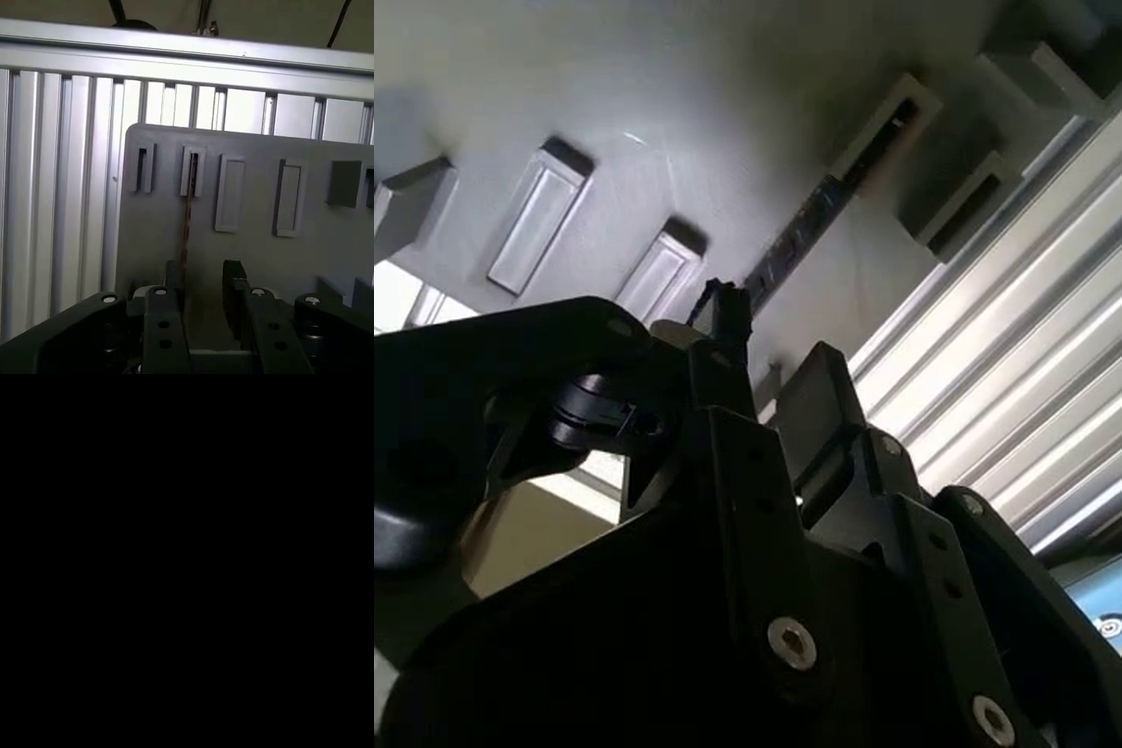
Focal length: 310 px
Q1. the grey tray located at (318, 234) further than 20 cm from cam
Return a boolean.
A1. true

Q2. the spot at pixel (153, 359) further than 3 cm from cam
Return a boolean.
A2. true

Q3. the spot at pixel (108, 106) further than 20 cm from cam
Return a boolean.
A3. true

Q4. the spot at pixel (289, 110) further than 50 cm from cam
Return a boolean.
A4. false

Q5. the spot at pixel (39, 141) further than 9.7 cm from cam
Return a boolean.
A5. true

